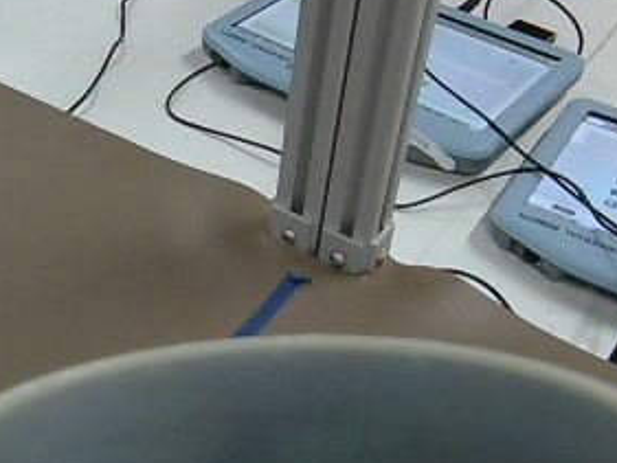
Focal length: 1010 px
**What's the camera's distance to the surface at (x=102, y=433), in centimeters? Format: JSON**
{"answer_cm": 13.5}

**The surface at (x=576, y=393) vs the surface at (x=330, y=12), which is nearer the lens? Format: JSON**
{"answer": "surface at (x=576, y=393)"}

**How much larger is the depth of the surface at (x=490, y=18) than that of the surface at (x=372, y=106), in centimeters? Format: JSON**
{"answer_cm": 54.8}

